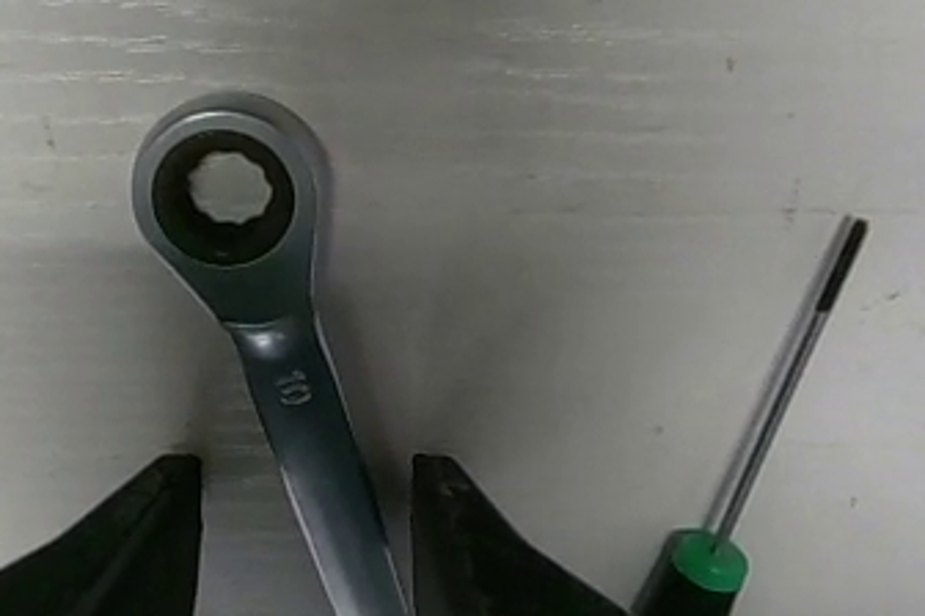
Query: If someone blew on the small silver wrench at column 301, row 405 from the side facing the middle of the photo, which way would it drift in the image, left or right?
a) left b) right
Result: a
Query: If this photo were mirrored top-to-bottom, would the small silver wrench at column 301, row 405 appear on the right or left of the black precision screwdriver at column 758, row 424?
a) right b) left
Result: b
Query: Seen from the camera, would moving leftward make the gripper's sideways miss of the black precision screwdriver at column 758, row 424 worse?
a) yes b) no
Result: a
